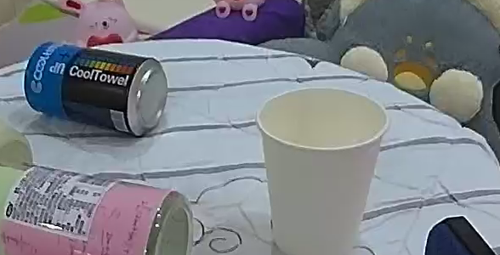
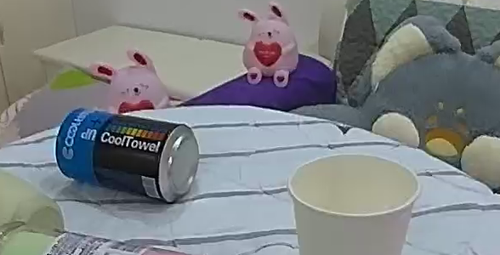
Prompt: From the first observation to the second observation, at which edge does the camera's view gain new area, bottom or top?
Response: top

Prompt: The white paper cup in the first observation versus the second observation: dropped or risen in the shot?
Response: risen

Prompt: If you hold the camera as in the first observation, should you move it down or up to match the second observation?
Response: up

